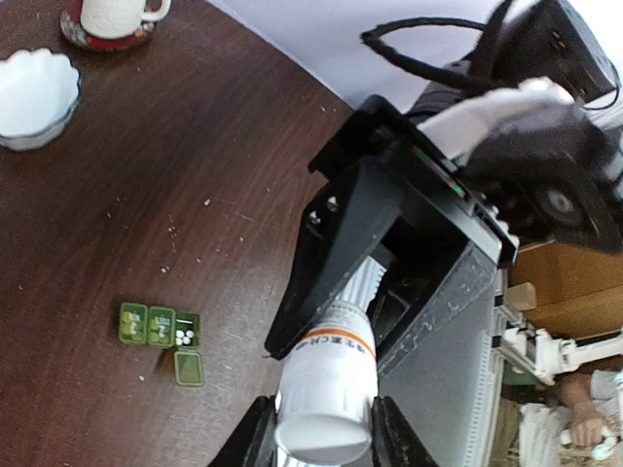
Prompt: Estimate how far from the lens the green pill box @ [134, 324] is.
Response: About 282 mm from the camera.

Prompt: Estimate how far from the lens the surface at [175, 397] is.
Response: About 303 mm from the camera.

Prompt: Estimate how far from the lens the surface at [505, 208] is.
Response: About 89 mm from the camera.

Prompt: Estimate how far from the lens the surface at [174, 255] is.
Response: About 352 mm from the camera.

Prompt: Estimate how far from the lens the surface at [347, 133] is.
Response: About 132 mm from the camera.

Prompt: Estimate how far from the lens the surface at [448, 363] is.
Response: About 573 mm from the camera.

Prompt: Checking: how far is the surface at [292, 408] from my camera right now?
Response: Depth: 83 mm.

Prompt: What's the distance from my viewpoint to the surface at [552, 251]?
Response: Roughly 2480 mm.

